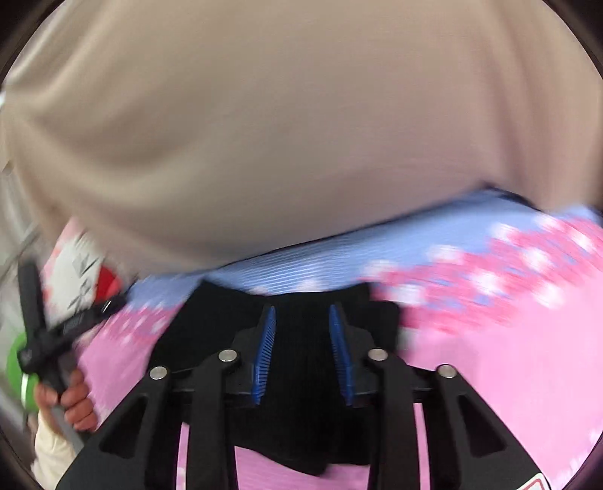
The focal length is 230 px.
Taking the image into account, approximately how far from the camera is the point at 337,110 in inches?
7.14

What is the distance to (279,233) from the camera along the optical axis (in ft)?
1.088

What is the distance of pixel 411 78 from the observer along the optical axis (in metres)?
0.152

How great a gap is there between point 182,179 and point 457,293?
336 mm

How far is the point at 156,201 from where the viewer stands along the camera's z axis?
0.884ft

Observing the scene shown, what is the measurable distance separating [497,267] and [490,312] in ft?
0.203

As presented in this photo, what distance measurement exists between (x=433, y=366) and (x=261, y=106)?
0.282 metres

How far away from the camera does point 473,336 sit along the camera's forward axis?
164mm

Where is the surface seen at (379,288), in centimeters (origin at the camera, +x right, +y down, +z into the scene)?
(9.0, 4.1, 26.3)

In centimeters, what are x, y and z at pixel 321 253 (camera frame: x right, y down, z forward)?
(2.9, -0.1, 35.5)

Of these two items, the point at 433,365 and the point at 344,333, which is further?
the point at 433,365

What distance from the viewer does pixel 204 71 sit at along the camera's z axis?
0.509 feet

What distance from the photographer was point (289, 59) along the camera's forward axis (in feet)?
0.490

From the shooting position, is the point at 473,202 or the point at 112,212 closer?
the point at 473,202

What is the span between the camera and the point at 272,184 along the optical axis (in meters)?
0.246

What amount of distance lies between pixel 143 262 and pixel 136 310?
134 mm

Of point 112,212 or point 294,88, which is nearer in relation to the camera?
point 294,88

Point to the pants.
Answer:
(302, 395)
